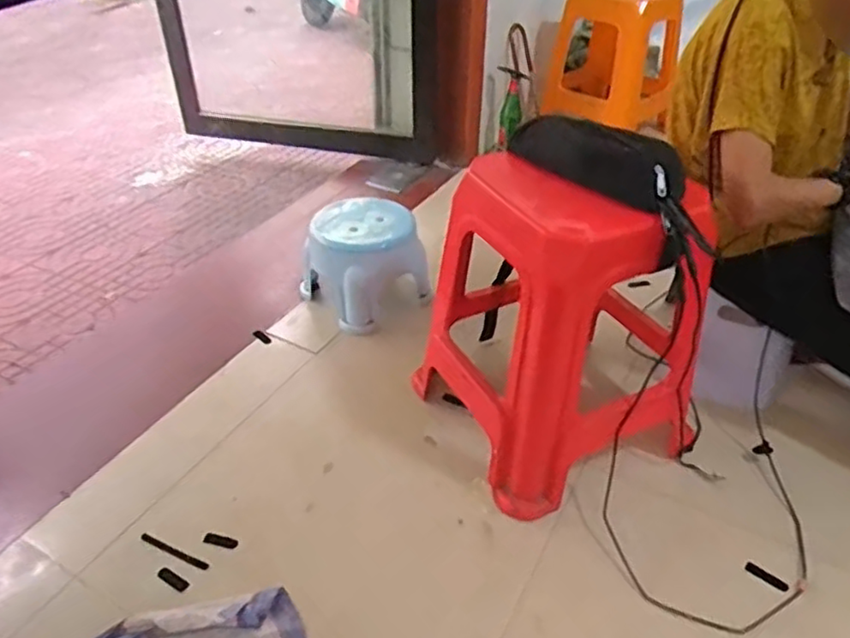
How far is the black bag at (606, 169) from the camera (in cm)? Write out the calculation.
Edge pixels: (518, 127), (684, 193)
Actual size ~ 26.5 cm
Size in the image = sqrt((684 - 518)**2 + (193 - 127)**2) = 179 px
Focal length ~ 660 px
Distance = focal length * actual size / size in the image = 660 * 26.5 / 179 = 97.7 cm
